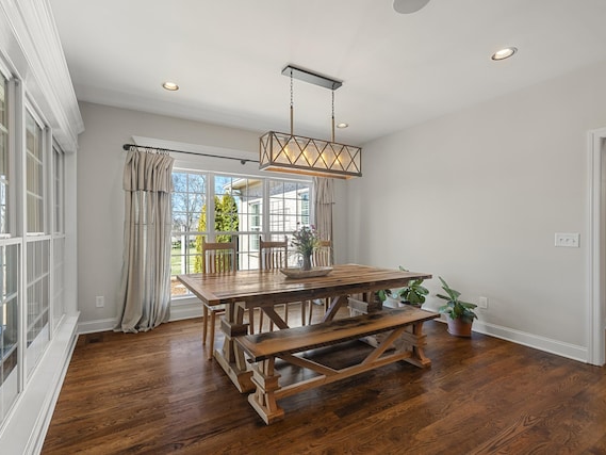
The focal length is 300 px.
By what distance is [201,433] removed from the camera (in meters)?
1.73

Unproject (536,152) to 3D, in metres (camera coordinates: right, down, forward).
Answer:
(2.30, -0.74, 3.10)

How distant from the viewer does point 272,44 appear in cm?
233

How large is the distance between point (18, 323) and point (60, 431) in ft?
2.23

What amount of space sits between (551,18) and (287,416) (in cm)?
314

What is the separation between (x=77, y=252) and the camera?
317 centimetres

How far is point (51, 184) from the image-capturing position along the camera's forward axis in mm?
2437

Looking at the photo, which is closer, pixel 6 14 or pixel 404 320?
pixel 6 14

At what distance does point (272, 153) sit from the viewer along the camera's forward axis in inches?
99.0

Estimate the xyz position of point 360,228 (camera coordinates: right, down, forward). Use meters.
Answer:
(0.96, 0.02, 5.15)

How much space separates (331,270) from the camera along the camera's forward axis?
3034mm

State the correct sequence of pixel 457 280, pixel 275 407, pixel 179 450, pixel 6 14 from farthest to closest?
1. pixel 457 280
2. pixel 275 407
3. pixel 179 450
4. pixel 6 14

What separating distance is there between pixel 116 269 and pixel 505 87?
4.60m

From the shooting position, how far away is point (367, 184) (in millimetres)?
5006

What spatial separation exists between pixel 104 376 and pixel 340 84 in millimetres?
3257

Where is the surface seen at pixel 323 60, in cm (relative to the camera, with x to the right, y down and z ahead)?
(16, -140, 255)

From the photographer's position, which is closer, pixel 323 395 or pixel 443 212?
pixel 323 395

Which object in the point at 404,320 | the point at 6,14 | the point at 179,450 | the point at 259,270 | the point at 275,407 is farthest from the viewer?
the point at 259,270

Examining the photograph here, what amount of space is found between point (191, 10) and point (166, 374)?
2657mm

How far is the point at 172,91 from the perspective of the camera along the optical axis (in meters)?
3.07

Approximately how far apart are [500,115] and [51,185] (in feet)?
14.4

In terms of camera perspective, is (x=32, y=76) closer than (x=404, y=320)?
Yes

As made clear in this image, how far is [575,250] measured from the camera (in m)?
2.86
